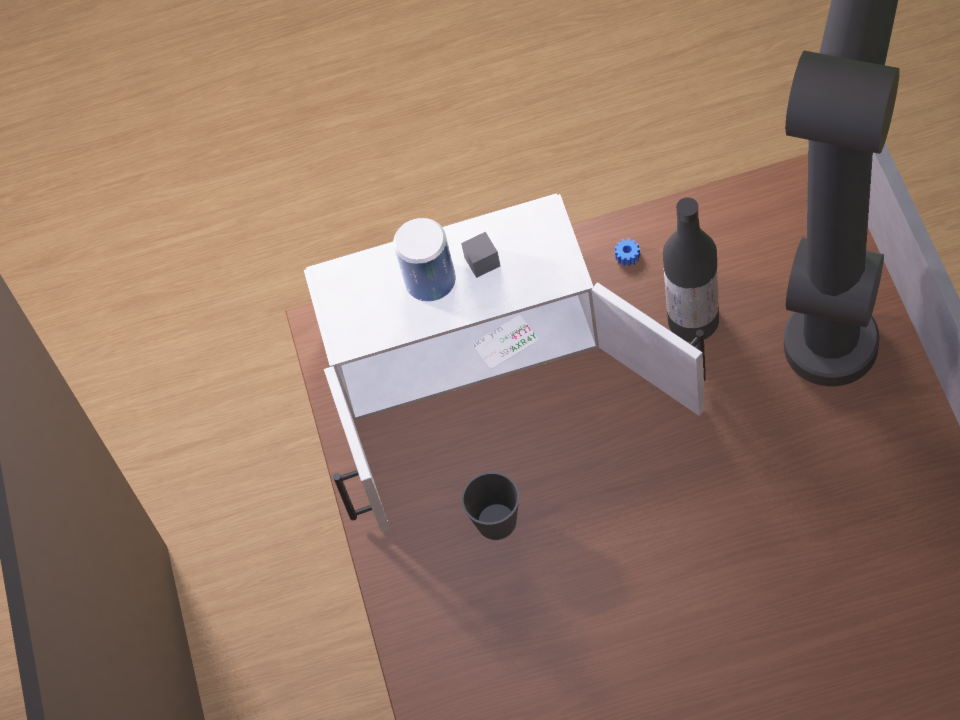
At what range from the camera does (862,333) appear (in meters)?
2.907

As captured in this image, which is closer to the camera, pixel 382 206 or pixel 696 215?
pixel 696 215

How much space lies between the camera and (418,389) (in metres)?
2.980

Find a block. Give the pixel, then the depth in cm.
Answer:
(480,254), 284.5 cm

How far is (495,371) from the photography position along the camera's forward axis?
2.979 m

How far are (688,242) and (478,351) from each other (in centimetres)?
39.2

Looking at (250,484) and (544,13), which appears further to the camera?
(544,13)

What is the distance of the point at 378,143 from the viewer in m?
4.027

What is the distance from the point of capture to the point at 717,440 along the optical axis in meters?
2.889

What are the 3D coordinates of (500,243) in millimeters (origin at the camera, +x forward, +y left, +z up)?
(2897, -29, 167)

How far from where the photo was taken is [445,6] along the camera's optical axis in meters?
4.180

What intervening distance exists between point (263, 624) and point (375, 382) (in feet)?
2.399

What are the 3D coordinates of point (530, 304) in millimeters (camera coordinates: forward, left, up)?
(2840, -71, 78)

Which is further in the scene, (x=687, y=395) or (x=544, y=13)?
(x=544, y=13)

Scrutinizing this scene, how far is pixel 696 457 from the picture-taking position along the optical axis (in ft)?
9.449

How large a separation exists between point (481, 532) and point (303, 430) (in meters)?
0.948

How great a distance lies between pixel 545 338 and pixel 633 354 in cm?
15.3

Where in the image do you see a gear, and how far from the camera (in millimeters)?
(627, 256), 3038 millimeters

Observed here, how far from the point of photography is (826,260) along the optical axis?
8.730 ft
